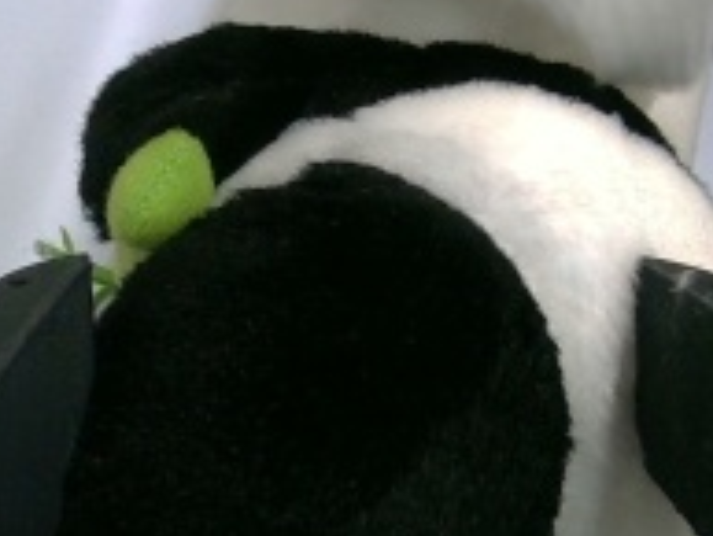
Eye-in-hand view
The real-world distance between the panda at pixel (338, 423) and pixel (659, 264) is approximately 2 in.
The straight-line distance between pixel (600, 423) and pixel (441, 327) is 1 in.
The small green leaf at pixel (164, 190) sits 4 in from the camera.
From where the picture was taken, the panda at pixel (338, 423) is about 3 in away.
The segment joining pixel (223, 364) and pixel (157, 182) has a length of 1 in.
The picture puts pixel (441, 327) at a depth of 3 in.
